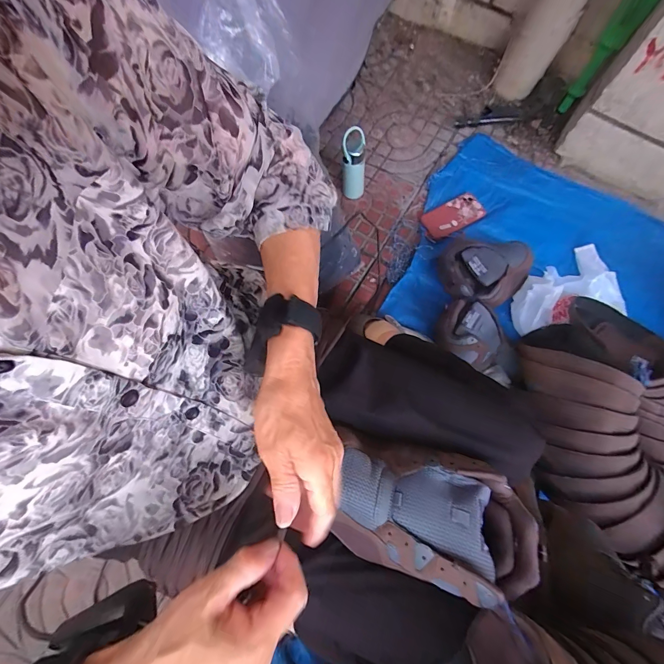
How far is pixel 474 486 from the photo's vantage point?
12.70 inches

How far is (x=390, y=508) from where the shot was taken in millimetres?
300

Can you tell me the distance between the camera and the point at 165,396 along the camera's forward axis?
270mm

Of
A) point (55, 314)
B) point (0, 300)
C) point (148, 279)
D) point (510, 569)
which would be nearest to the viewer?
point (0, 300)

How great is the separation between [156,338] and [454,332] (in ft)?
1.905

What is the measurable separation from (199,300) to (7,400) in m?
0.133

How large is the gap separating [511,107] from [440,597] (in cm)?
124.4

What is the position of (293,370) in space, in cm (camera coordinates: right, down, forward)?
(-2.9, 2.8, 24.7)

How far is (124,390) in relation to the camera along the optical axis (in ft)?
0.730

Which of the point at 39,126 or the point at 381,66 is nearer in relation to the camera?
the point at 39,126

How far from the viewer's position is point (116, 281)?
0.197 m

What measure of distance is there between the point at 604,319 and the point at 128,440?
886 mm

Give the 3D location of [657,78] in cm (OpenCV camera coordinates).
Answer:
(68.9, -53.5, 70.7)

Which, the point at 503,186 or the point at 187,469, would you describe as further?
the point at 503,186

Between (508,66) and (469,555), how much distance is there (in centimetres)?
127.5

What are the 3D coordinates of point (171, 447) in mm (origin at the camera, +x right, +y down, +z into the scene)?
(-141, 102, 294)

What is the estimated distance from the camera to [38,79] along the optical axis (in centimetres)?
14.1

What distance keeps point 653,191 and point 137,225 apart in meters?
1.220

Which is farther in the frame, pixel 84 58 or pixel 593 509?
pixel 593 509

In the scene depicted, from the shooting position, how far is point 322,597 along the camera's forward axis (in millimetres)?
311

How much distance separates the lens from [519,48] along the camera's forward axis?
3.099 feet

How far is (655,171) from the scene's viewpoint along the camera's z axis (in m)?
0.845

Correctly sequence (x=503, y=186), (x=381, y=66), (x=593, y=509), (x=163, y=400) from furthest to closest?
1. (x=381, y=66)
2. (x=503, y=186)
3. (x=593, y=509)
4. (x=163, y=400)
